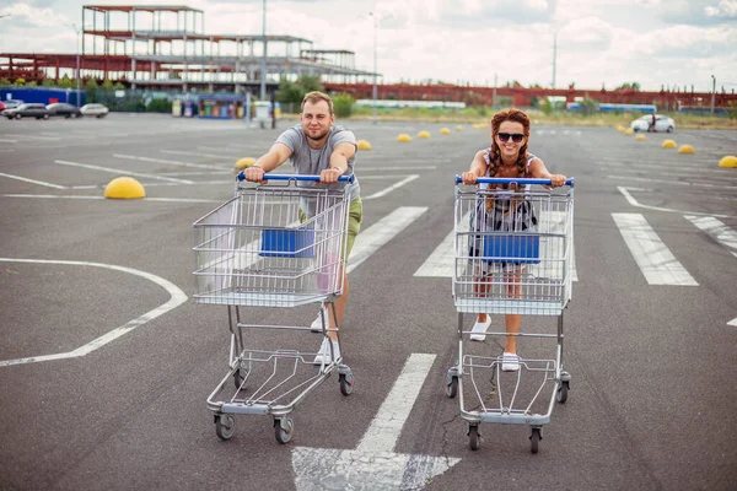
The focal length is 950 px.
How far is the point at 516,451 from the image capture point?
4918mm

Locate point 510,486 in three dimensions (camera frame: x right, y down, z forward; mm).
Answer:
(654, 1113, 4387)

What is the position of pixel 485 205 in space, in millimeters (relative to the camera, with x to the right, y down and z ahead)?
(736, -251, 5973)

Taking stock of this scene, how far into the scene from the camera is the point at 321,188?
5906mm

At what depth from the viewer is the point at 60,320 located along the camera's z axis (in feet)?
25.3

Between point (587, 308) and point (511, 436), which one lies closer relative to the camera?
point (511, 436)

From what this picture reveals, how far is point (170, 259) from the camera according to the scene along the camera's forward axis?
10.7 meters

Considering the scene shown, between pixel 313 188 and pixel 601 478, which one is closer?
pixel 601 478

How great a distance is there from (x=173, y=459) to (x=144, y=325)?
10.0ft

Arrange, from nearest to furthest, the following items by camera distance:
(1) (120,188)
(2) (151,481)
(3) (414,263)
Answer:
(2) (151,481), (3) (414,263), (1) (120,188)

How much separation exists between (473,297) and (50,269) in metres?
6.02

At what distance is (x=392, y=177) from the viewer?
2272 cm

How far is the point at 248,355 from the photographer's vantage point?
6.54m

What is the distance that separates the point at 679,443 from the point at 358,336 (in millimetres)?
2936

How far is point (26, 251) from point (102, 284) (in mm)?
2417

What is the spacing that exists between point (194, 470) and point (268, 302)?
3.63ft

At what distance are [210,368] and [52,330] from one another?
1.72 m

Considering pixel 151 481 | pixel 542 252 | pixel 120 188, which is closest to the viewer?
pixel 151 481

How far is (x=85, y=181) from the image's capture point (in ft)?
65.9

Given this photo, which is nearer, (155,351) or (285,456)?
(285,456)

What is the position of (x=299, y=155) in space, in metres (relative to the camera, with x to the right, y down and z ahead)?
(-0.47, -0.61, 6.38)

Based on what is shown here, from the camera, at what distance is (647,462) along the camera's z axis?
4703 millimetres

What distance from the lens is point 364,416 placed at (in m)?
5.39
